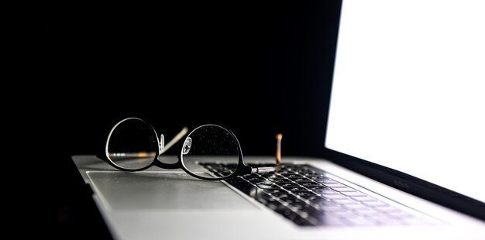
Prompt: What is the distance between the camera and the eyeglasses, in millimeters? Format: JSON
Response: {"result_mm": 726}

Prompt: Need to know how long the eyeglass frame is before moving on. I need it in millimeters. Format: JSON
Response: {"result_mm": 137}

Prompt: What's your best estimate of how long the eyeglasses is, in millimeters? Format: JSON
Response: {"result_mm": 143}

